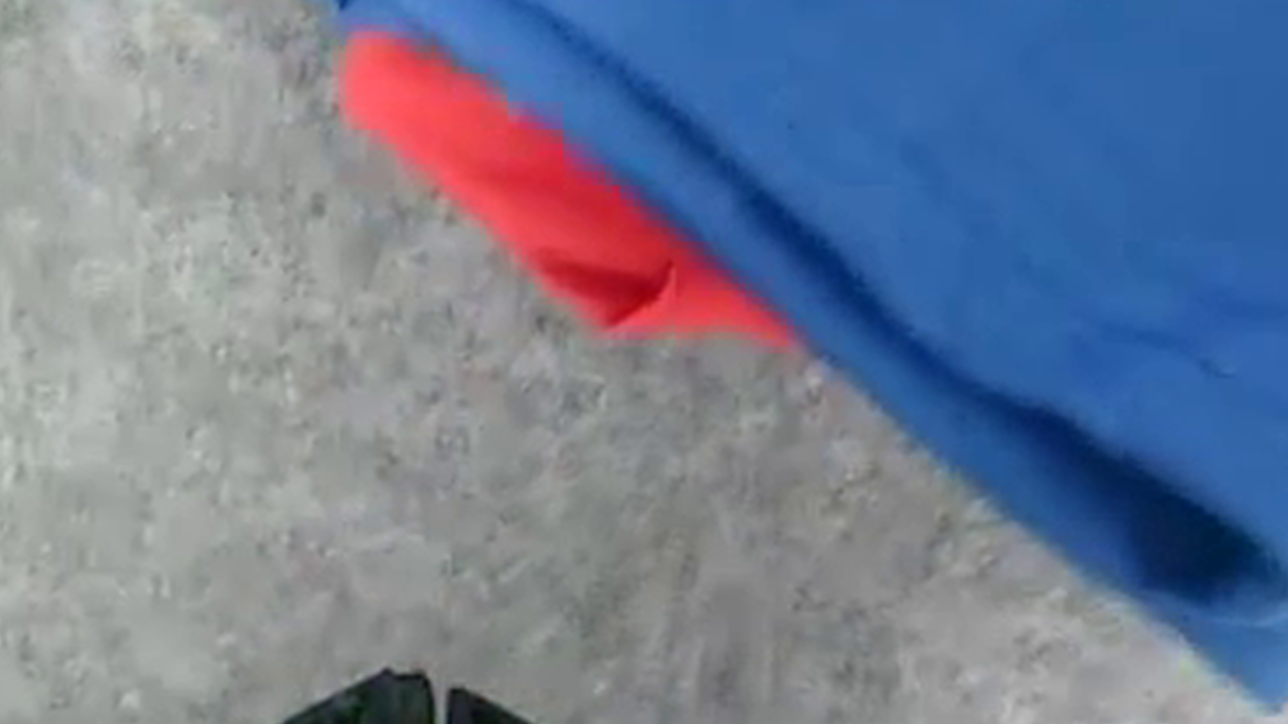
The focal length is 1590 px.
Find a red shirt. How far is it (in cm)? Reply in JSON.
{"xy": [561, 215], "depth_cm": 17.0}
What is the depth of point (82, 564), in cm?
23.1
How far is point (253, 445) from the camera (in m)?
0.222
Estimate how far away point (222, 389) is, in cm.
21.8
